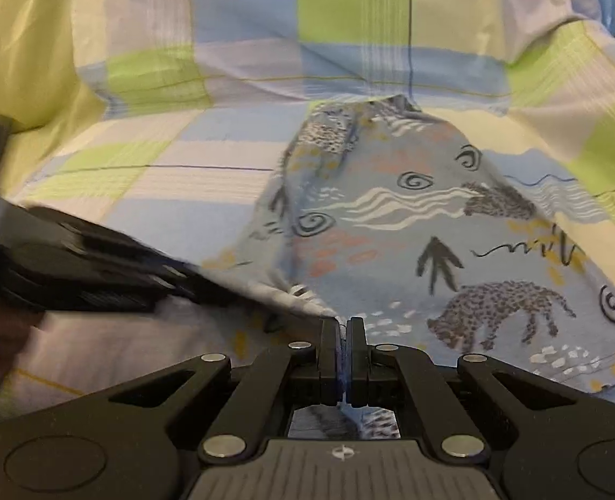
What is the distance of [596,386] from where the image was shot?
18.9 cm

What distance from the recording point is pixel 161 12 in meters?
0.505

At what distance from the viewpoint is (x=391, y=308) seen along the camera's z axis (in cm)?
26.3

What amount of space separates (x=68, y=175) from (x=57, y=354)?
0.985 ft

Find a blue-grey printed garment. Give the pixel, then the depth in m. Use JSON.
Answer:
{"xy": [418, 250], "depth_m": 0.298}

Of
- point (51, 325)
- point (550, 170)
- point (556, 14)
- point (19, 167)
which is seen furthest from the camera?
point (19, 167)

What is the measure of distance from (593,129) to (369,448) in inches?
17.87

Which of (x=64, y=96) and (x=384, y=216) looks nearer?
(x=384, y=216)

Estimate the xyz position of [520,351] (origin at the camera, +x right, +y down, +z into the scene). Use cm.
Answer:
(13.0, 6.4, 21.9)

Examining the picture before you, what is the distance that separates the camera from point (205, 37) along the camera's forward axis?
1.743 ft

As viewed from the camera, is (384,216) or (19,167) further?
(19,167)

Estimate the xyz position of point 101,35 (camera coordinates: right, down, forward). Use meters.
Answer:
(-0.346, -0.343, 0.527)

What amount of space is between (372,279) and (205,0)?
483 mm

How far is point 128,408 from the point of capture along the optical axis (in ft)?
0.215

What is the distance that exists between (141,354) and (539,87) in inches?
22.94

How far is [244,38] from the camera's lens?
0.534 metres

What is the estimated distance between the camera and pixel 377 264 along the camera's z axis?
0.294 meters

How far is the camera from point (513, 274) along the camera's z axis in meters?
0.258
